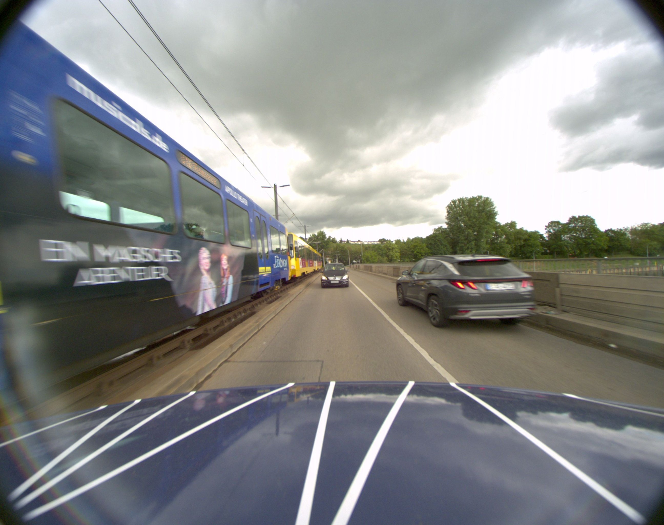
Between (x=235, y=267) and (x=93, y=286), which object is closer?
(x=93, y=286)

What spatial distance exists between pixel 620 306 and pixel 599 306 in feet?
1.07

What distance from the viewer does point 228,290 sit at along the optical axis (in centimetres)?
522

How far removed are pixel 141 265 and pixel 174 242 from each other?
0.74 metres

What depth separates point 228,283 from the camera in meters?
5.29

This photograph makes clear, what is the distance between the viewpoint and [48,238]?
78.9 inches

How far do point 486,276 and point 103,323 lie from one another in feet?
16.8

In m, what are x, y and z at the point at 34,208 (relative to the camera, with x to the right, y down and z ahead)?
(-2.47, -0.47, 1.93)

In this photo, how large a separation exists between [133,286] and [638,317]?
7.57 meters

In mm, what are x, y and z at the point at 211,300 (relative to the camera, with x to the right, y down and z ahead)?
(-2407, 690, 4624)

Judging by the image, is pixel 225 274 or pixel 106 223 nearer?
pixel 106 223

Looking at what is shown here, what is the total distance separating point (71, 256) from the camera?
7.10 feet

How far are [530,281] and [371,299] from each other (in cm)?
668

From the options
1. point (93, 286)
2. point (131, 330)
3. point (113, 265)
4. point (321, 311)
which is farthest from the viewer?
point (321, 311)

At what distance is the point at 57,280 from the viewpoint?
2.04 meters

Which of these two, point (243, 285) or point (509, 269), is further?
point (243, 285)

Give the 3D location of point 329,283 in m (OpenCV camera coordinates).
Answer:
(-0.24, 1.11, 14.27)

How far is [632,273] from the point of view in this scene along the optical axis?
200 inches

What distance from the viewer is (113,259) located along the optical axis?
2625 mm

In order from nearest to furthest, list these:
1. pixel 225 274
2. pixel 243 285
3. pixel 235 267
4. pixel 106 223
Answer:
pixel 106 223 → pixel 225 274 → pixel 235 267 → pixel 243 285

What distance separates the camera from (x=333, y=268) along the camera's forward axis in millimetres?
16855

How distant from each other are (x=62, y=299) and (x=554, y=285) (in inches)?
238

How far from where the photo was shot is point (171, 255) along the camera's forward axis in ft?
11.4
